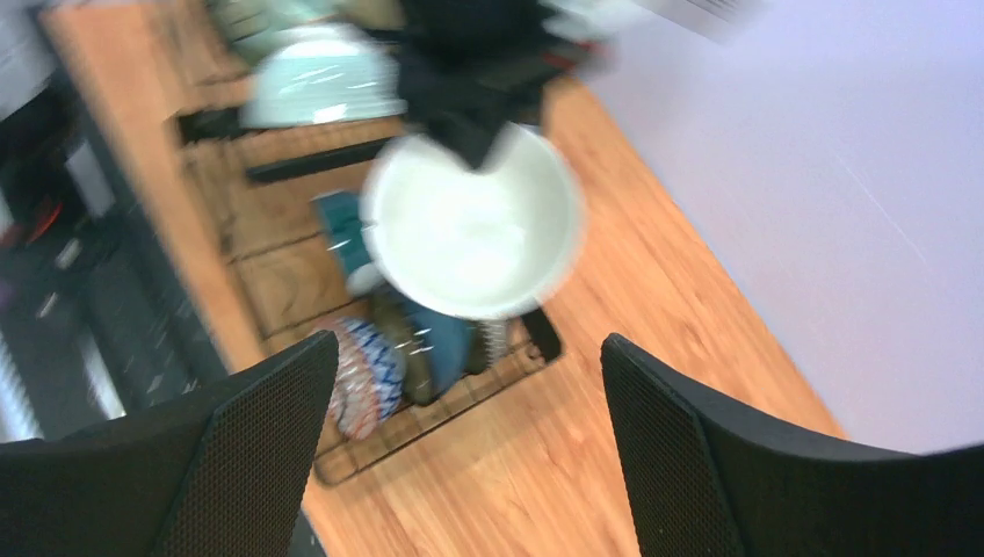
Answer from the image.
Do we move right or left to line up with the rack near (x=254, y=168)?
Left.

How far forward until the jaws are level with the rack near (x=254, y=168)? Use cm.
Approx. 17.6 cm.

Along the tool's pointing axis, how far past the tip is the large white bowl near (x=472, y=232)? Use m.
Approx. 0.149 m.

